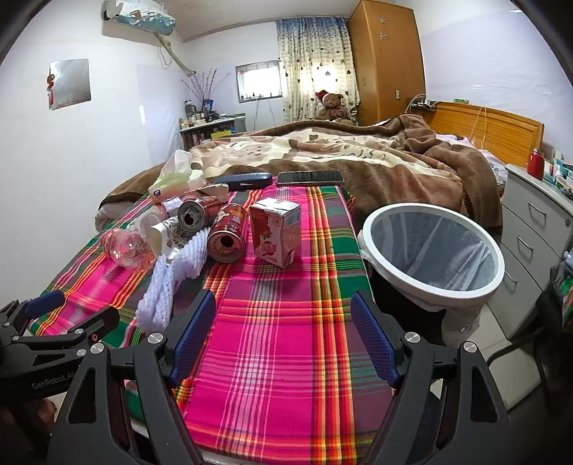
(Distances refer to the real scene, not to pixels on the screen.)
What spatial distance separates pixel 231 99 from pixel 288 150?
1.936 m

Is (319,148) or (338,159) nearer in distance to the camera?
(338,159)

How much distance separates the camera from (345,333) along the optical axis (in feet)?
0.587

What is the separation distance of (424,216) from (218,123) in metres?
2.613

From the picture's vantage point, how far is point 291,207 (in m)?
0.242

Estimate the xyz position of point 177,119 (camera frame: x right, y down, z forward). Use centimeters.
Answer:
(-122.9, -139.4, 213.8)

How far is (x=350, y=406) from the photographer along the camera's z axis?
0.397 ft

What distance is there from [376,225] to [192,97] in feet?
9.764

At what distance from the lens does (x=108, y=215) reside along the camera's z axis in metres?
0.718

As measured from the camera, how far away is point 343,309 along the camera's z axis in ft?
0.663

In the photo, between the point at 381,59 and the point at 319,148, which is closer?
the point at 319,148

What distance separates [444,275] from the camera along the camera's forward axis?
0.340 m

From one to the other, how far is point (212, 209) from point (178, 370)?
0.288 meters

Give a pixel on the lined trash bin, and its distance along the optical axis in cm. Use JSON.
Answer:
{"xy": [435, 250], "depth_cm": 35.8}

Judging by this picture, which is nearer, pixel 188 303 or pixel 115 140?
pixel 188 303

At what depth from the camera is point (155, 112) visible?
1.725m

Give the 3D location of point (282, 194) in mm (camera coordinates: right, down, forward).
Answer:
(1, -90, 460)

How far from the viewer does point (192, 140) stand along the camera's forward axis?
2367 mm

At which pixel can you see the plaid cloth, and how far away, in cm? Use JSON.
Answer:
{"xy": [287, 340], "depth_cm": 18.1}
